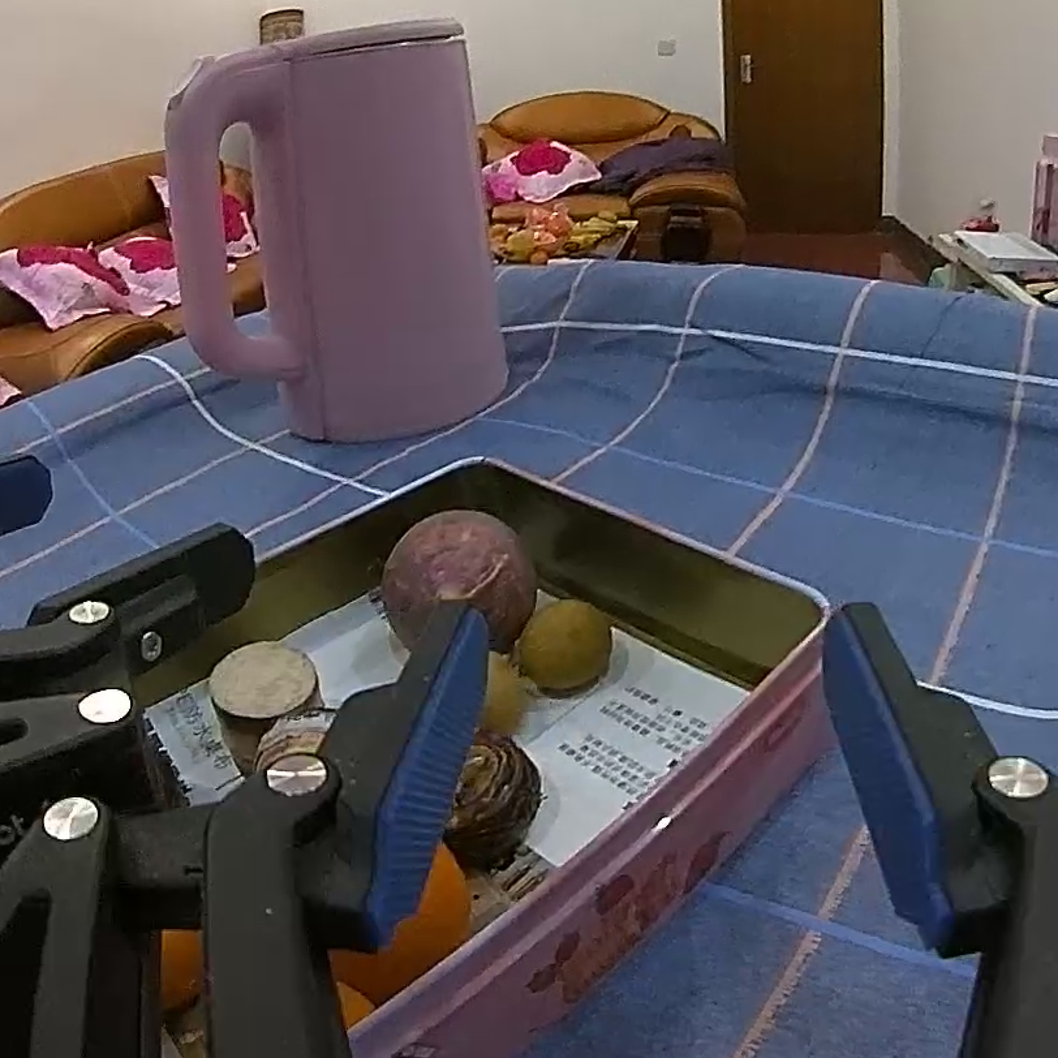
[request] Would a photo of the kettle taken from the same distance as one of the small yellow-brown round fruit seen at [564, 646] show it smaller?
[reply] no
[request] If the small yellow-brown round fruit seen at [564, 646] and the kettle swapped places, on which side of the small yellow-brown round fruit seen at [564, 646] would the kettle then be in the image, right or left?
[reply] right
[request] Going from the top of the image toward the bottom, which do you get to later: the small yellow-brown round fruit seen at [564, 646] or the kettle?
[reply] the small yellow-brown round fruit
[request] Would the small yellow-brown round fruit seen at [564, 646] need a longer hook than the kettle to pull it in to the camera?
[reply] no
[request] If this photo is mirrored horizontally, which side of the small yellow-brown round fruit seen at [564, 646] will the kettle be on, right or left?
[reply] right
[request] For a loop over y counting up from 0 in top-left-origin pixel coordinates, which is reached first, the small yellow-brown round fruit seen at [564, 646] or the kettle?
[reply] the kettle
